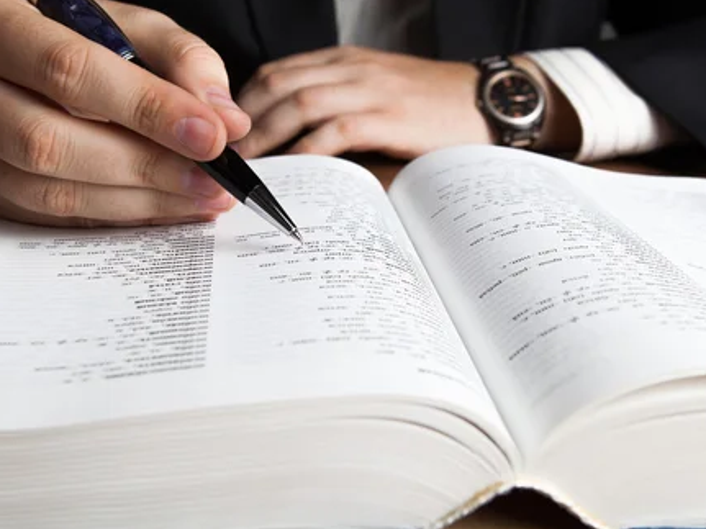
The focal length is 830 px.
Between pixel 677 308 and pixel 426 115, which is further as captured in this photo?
pixel 426 115

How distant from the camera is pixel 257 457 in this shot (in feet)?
1.05

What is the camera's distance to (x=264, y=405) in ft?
1.03

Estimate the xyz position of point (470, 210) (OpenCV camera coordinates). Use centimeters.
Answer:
(7, -3, 53)

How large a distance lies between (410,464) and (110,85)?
0.87 feet

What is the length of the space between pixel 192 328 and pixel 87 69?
0.57 feet

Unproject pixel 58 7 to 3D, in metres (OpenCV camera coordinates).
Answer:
(-0.19, -0.16, 0.52)

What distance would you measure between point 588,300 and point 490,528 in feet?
0.40

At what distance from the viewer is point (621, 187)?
63 centimetres

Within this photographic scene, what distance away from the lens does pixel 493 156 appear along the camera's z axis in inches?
24.0

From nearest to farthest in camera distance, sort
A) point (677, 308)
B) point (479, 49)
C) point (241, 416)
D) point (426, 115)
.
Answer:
point (241, 416) < point (677, 308) < point (426, 115) < point (479, 49)

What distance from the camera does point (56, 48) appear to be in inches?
17.9

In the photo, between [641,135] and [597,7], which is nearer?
[641,135]

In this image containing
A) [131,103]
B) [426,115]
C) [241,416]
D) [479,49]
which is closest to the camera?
[241,416]

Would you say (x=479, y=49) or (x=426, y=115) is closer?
(x=426, y=115)

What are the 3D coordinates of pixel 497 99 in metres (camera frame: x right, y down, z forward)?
(0.14, -0.16, 0.80)

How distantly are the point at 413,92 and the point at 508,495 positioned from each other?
0.49m

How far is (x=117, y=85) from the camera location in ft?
1.48

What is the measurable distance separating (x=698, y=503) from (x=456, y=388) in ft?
0.38

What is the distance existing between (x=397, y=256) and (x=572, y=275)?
0.10m

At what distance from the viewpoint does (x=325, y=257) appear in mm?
440

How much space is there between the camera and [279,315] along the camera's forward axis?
379 mm

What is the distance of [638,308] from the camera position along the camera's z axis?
383mm
